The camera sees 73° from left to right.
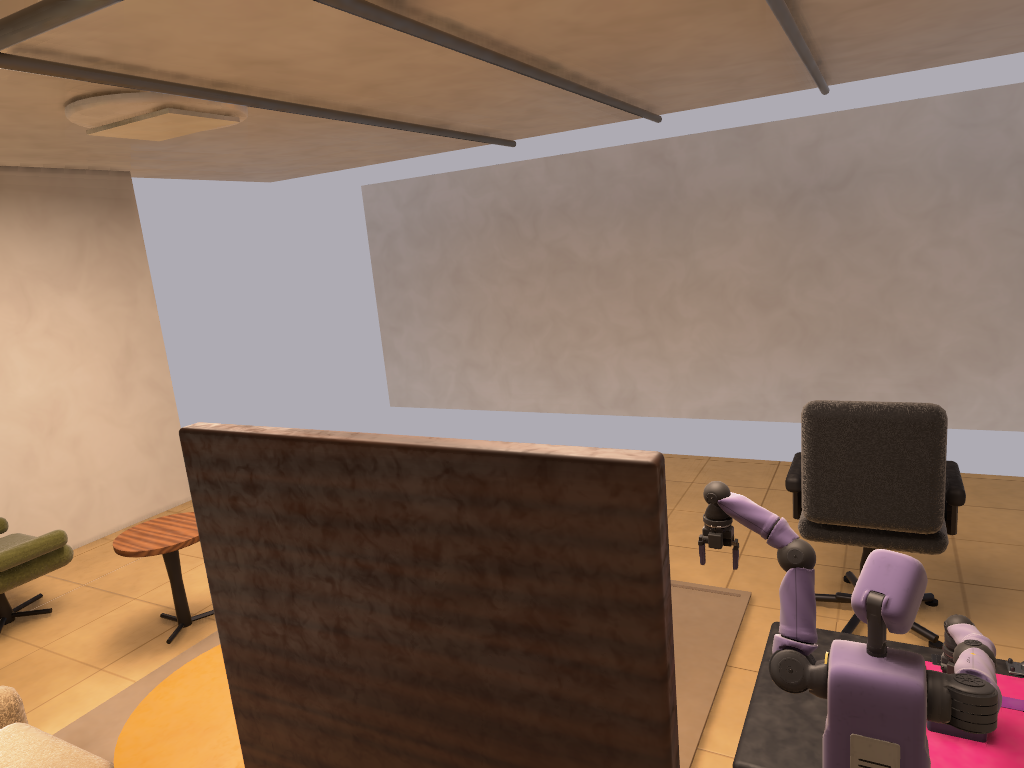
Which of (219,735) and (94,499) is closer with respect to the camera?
(219,735)

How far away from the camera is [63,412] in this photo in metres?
5.496

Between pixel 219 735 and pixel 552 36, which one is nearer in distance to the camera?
pixel 219 735

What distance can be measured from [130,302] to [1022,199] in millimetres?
7699

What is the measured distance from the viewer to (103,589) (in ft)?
15.812

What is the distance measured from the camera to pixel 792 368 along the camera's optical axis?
7.049 m

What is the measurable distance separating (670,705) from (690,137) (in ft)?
22.937

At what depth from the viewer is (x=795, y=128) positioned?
655.5 cm

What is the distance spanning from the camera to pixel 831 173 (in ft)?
21.317

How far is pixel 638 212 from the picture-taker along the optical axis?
743.3 centimetres

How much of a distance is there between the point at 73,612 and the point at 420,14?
4289mm

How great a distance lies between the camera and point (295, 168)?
6.768m

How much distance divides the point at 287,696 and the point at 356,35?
102.00 inches

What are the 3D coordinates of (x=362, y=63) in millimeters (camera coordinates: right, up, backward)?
(-711, 1524, -3279)

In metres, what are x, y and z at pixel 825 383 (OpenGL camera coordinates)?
(3.152, 0.005, -6.934)

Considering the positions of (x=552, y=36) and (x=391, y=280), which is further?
(x=391, y=280)

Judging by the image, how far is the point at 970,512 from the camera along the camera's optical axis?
4.742 metres

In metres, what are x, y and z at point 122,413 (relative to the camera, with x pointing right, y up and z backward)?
(-3.344, -0.253, -5.921)

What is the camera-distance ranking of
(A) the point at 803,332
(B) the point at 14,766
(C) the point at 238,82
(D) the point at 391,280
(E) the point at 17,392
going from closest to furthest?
(B) the point at 14,766
(C) the point at 238,82
(E) the point at 17,392
(A) the point at 803,332
(D) the point at 391,280

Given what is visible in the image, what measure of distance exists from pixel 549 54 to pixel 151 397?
4.698 metres

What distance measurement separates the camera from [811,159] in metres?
6.549

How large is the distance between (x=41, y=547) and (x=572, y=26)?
4293 mm

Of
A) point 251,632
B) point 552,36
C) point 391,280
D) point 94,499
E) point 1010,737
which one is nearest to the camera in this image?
point 251,632
